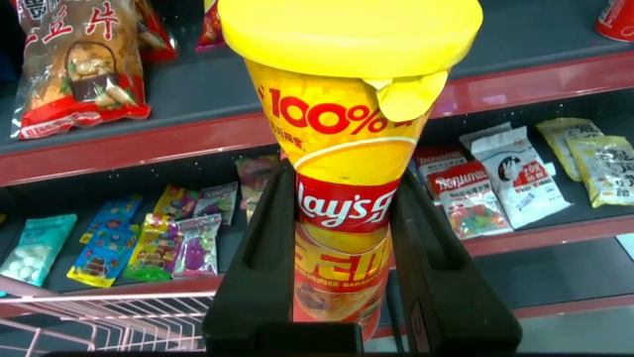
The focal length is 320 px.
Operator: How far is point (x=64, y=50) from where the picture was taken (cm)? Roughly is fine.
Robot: Estimated at 39 cm.
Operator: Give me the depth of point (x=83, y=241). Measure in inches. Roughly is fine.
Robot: It's 32 in away.
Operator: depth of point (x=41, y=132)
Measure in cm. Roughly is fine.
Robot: The camera is 41 cm from point (x=41, y=132).
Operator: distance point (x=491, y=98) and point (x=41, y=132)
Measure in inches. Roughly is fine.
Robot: Straight line: 22 in.
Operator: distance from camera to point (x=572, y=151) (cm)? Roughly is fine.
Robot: I'd say 76 cm.
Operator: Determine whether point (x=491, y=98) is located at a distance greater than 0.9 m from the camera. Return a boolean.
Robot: false
